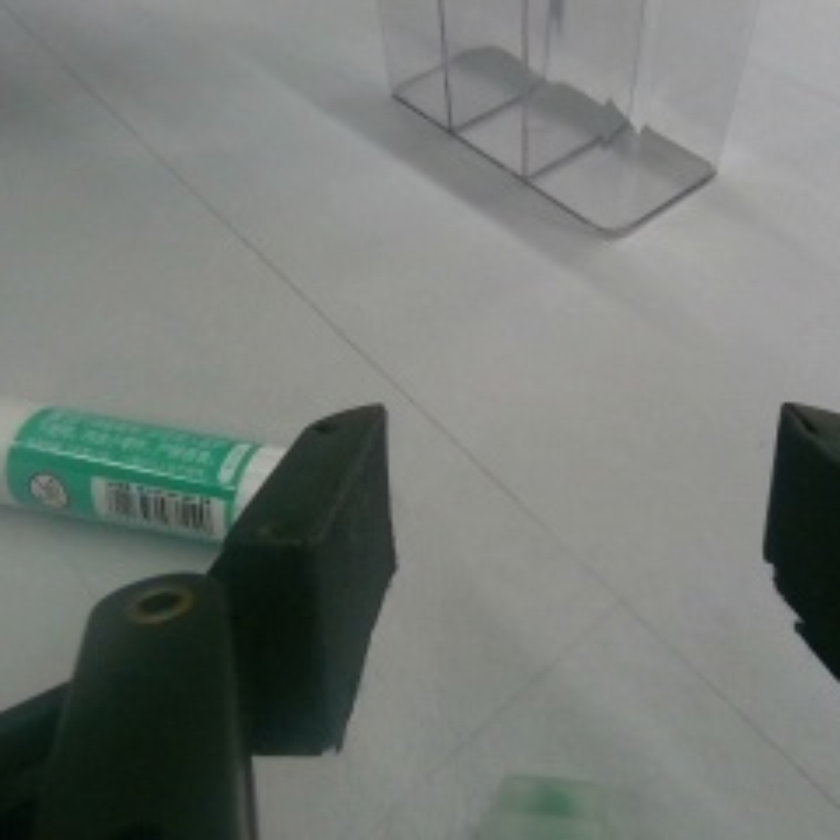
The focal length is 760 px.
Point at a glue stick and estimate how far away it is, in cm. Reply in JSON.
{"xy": [12, 449], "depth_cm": 17.1}
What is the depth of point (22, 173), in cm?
27.6
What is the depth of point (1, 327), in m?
0.229
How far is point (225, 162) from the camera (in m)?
0.280
